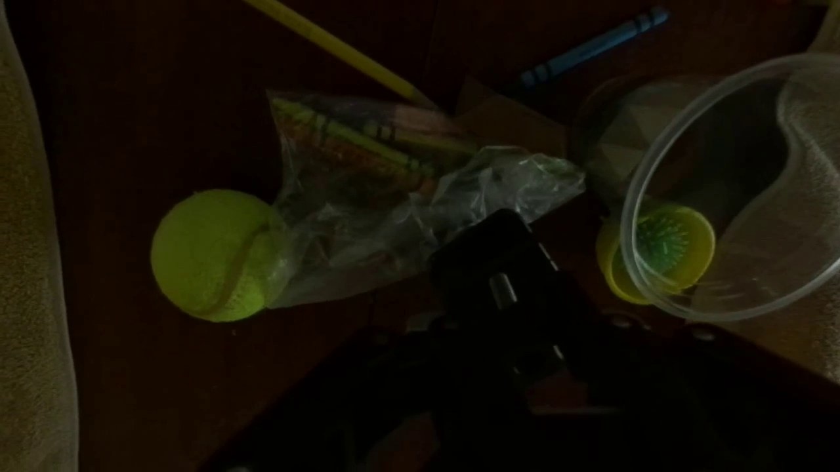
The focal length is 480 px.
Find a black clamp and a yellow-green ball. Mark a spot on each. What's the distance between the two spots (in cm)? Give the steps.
Black clamp: pixel (501, 262), depth ≈ 18.8 cm
Yellow-green ball: pixel (210, 256), depth ≈ 20.9 cm
Gap in the image plane ≈ 12.3 cm
Depth gap = 20.9 - 18.8 = 2.1 cm
Distance = √(gap in the image plane² + depth gap²) = √(12.3² + 2.1²) = 12.5 cm
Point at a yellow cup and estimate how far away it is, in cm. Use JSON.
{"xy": [701, 246], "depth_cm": 25.8}
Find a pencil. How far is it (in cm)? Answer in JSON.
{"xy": [327, 46], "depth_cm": 22.7}
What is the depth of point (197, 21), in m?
0.22
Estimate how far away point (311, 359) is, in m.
0.31
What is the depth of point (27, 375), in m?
0.29
